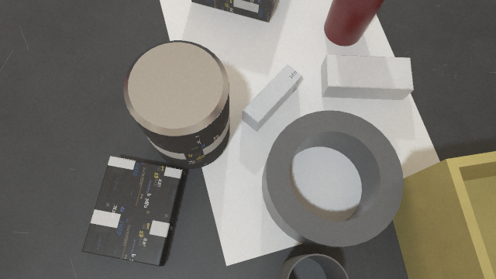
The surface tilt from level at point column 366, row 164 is 90°.
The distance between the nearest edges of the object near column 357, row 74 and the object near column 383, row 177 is 3.3 centimetres.
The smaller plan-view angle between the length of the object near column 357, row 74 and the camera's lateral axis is 1°.
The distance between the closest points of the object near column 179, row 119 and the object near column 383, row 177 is 4.1 centimetres.
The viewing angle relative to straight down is 17°.
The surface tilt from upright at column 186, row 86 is 90°.
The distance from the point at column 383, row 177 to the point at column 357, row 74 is 10.6 centimetres.
